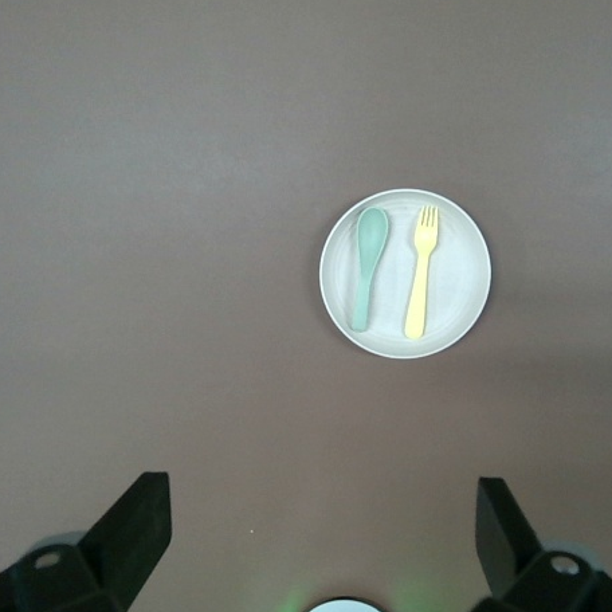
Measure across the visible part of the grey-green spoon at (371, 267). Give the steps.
Actual span ≈ 13.2 cm
Edges: (369, 316), (374, 206)
Apparent span = sqrt((374 - 369)^2 + (316 - 206)^2) = 110 px
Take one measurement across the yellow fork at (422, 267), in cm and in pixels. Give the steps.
Actual span ≈ 15.9 cm
Edges: (415, 338), (429, 206)
Apparent span = sqrt((429 - 415)^2 + (338 - 206)^2) = 133 px
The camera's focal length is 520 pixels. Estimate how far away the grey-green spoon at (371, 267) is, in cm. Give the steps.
Depth = focal length * actual span / apparent span = 520 * 13.2 / 110 = 62.4 cm
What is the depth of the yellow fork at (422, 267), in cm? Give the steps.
Depth = focal length * actual span / apparent span = 520 * 15.9 / 133 = 62.2 cm
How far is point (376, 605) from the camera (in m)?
0.71
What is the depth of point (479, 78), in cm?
59.2
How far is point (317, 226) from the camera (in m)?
0.63
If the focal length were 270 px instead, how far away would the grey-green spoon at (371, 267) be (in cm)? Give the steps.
Depth = focal length * actual span / apparent span = 270 * 13.2 / 110 = 32.4 cm
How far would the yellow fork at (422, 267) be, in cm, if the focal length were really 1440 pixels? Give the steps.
Depth = focal length * actual span / apparent span = 1440 * 15.9 / 133 = 172.2 cm
